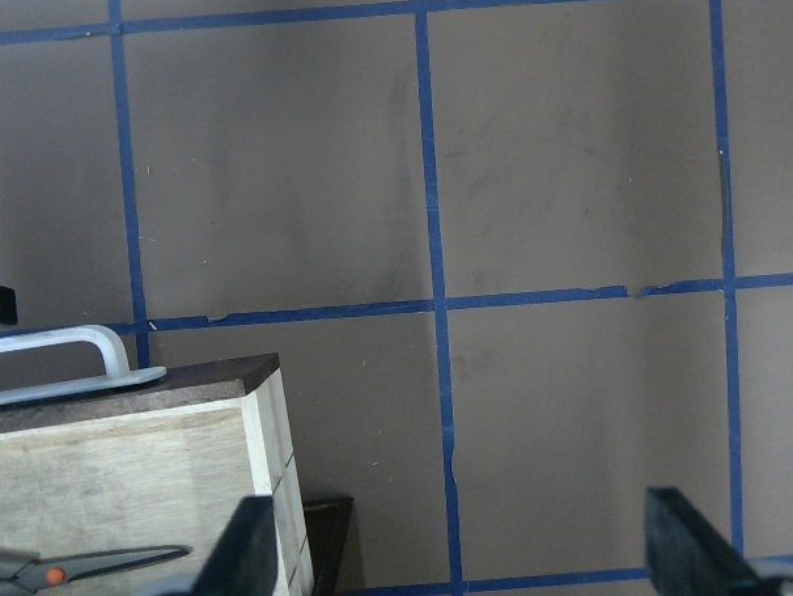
the scissors at pixel (x=17, y=573) forward offset from the fingertips along the gripper's axis: 0.199 m
the scissors at pixel (x=17, y=573) lateral offset from the jaws: left by 0.259 m
vertical aim offset for the scissors at pixel (x=17, y=573), gripper frame: down by 0.144 m
